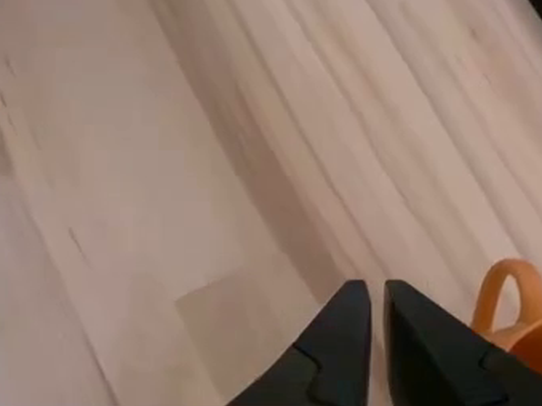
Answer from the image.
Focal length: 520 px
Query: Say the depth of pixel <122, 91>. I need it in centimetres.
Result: It's roughly 32.7 centimetres from the lens.
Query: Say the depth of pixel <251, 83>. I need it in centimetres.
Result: It's roughly 34.0 centimetres from the lens.
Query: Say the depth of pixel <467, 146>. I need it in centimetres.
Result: It's roughly 34.5 centimetres from the lens.
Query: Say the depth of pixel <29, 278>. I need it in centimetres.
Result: It's roughly 28.6 centimetres from the lens.
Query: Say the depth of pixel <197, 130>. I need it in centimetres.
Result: It's roughly 32.5 centimetres from the lens.
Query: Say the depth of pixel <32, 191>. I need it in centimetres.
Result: It's roughly 30.1 centimetres from the lens.
